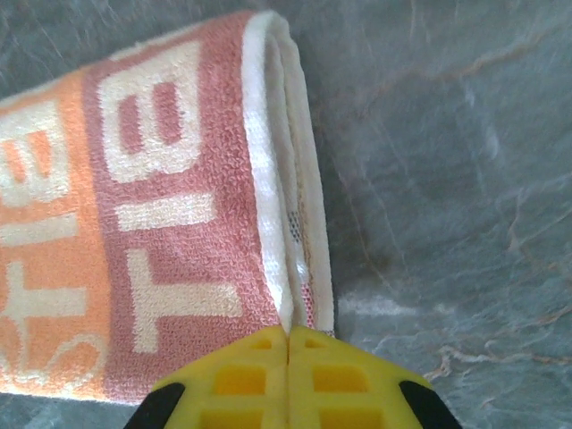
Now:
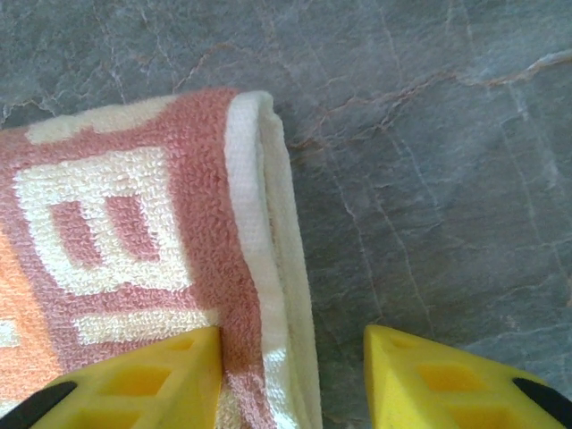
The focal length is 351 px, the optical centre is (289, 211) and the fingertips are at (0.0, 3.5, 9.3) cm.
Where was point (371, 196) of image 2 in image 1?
[357, 167]
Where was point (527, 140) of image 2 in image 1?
[474, 120]
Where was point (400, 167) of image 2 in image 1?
[379, 144]
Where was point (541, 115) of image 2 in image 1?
[484, 101]
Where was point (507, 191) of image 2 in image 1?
[460, 161]
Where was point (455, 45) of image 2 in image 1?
[417, 47]
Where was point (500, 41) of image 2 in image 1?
[452, 43]
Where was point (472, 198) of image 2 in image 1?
[434, 167]
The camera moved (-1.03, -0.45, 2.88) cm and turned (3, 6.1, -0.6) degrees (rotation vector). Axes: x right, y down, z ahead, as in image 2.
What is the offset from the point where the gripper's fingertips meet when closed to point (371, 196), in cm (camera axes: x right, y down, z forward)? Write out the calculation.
In image 1: (357, 167)
Lens distortion: small
Without the rotation = (357, 167) rotated by (-3, -6.1, 0.6) degrees = (319, 187)
Shift in x = 319 - 371 = -52 px
Pixels from centre = 319 - 289 = 30 px
Depth = (focal length * move right - pixels from centre * move ahead) / shift = (351 * (-1.03) - 30 * 2.88) / (-52) = (-361.53 - 86.4) / (-52) = -447.93 / (-52) = 8.6 cm
Right of the camera = (x - centre x) * depth / focal length = (371 - 289) * 8.6 / 351 = 2.0 cm
Down from the camera = (y - centre y) * depth / focal length = (196 - 211) * 8.6 / 351 = -0.4 cm
Offset = (right, down, depth) - fingertips = (2.0, -0.4, 8.6) - (0.0, 3.5, 9.3) = (2.0, -3.9, -0.7) cm
If I closed now, would that point be between the fingertips? no
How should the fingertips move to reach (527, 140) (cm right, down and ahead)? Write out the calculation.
In image 1: (474, 120)
Lens distortion: small
Without the rotation = (474, 120) rotated by (-3, -6.1, 0.6) degrees = (428, 145)
Shift in x = 428 - 527 = -99 px
Pixels from centre = 428 - 289 = 139 px
Depth = (focal length * move right - pixels from centre * move ahead) / shift = (351 * (-1.03) - 139 * 2.88) / (-99) = (-361.53 - 400.32) / (-99) = -761.85 / (-99) = 7.7 cm
Right of the camera = (x - centre x) * depth / focal length = (527 - 289) * 7.7 / 351 = 5.2 cm
Down from the camera = (y - centre y) * depth / focal length = (140 - 211) * 7.7 / 351 = -1.6 cm
Offset = (right, down, depth) - fingertips = (5.2, -1.6, 7.7) - (0.0, 3.5, 9.3) = (5.2, -5.1, -1.6) cm
If I closed now, would that point be between the fingertips? no
